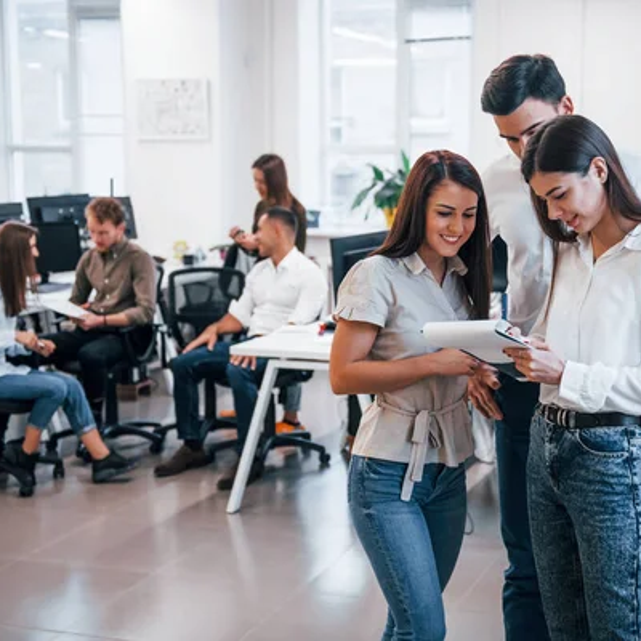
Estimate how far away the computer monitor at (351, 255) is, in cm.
526.6
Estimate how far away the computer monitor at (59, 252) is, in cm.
722.3
